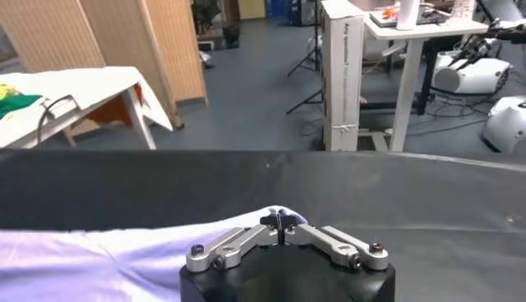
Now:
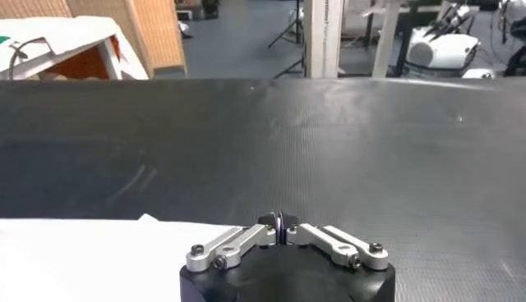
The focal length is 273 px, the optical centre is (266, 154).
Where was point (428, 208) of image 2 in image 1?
out of view
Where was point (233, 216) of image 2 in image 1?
out of view
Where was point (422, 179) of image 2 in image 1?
[512, 280]
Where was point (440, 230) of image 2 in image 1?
out of view
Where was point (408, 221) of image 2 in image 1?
out of view
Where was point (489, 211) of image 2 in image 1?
out of view
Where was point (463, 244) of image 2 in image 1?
out of view
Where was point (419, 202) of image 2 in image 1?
out of view
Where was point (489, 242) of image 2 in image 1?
out of view
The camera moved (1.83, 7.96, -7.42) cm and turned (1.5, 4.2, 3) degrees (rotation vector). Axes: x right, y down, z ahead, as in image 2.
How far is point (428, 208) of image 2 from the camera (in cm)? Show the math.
Same point in image 1: out of view, so can't triangulate
Depth ≈ 29.8 cm
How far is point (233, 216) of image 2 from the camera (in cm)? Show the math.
Same point in image 1: out of view, so can't triangulate
Depth ≈ 31.8 cm
